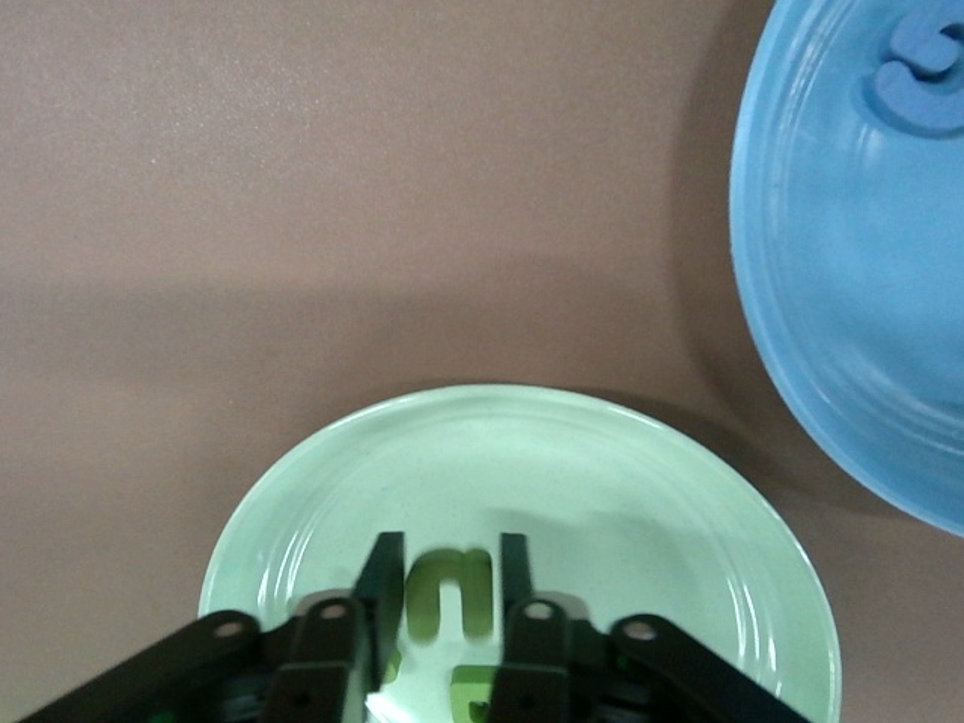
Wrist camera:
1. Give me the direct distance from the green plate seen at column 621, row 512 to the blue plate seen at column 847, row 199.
111 mm
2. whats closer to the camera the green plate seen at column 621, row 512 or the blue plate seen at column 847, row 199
the blue plate
